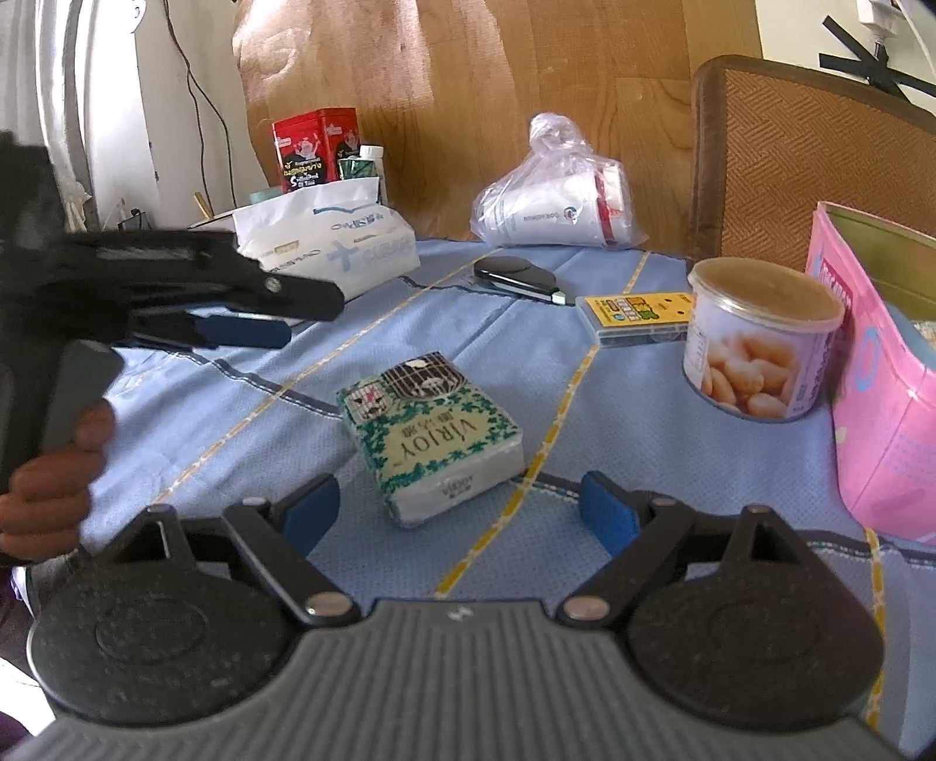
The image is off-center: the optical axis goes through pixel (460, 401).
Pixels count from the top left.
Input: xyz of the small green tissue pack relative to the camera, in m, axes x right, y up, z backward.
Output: (-0.009, -0.021, -0.165)
